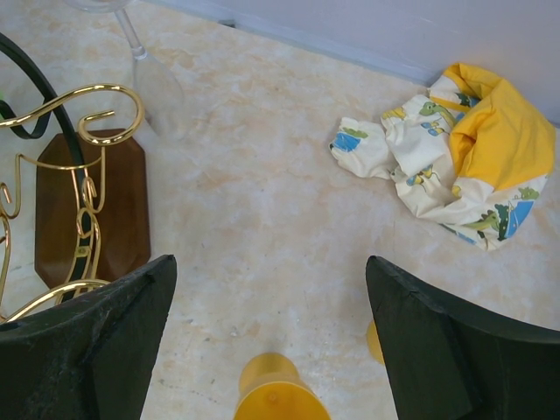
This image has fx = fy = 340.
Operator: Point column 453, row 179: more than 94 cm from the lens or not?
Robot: no
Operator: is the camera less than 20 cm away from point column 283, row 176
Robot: no
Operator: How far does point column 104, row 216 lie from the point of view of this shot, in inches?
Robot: 17.2 in
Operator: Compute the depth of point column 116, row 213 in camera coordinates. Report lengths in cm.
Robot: 44.0 cm
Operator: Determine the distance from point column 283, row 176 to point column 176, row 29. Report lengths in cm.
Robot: 28.9 cm
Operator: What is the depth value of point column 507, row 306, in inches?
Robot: 18.7 in
